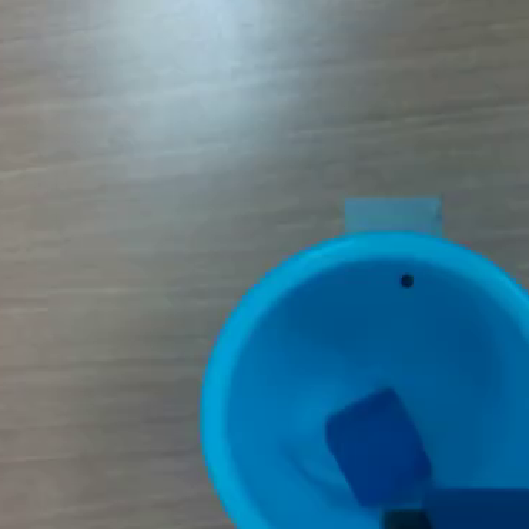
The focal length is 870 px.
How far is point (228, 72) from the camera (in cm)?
30.1
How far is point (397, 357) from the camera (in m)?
0.30
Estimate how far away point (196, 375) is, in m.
0.31
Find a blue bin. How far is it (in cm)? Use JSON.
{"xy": [405, 314], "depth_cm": 29.6}
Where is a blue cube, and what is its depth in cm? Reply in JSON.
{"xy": [374, 442], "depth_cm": 27.4}
